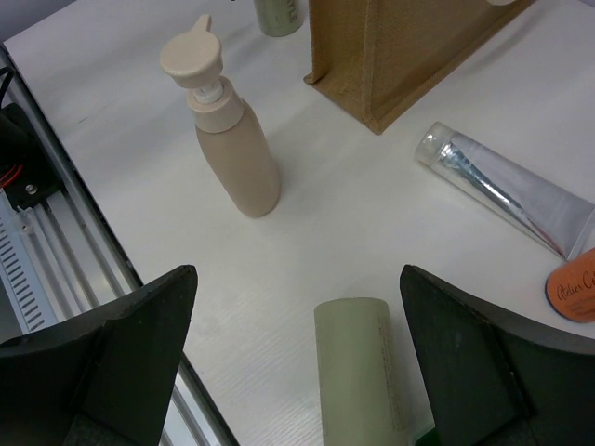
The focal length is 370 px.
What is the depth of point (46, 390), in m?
0.065
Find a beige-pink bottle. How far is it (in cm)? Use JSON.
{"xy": [232, 139], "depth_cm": 32.7}
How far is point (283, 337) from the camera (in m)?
0.380
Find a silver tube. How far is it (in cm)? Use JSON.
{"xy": [559, 218], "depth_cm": 37.9}
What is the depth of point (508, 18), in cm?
50.1
